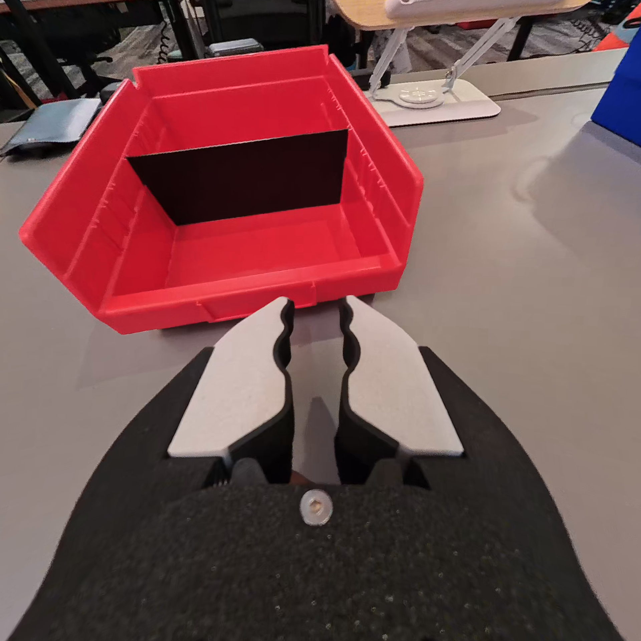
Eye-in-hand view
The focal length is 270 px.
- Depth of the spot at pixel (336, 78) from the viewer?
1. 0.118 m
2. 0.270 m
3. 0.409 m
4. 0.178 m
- 2. 0.270 m
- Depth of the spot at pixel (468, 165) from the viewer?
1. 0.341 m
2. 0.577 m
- 1. 0.341 m
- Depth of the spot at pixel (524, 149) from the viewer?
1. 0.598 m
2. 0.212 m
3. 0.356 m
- 3. 0.356 m
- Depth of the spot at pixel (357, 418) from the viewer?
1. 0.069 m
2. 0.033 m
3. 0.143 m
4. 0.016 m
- 1. 0.069 m
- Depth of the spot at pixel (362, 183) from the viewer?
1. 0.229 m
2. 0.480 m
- 1. 0.229 m
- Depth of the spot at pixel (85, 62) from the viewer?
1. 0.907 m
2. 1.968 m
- 2. 1.968 m
